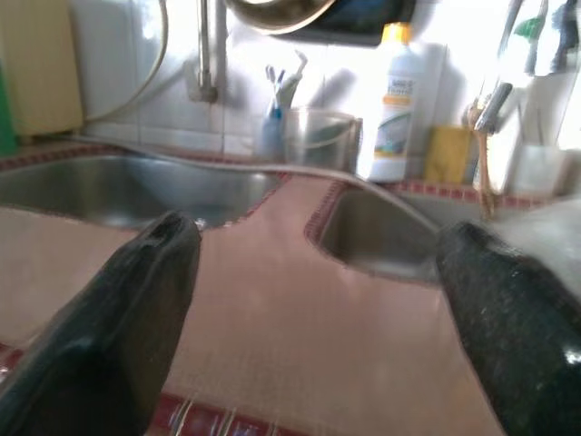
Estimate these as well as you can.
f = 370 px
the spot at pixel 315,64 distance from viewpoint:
25 inches
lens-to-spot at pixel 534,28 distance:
19 inches
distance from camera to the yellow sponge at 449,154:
23 inches
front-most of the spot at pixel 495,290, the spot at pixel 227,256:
The spot at pixel 495,290
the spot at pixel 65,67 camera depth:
28 inches
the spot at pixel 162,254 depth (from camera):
3 inches
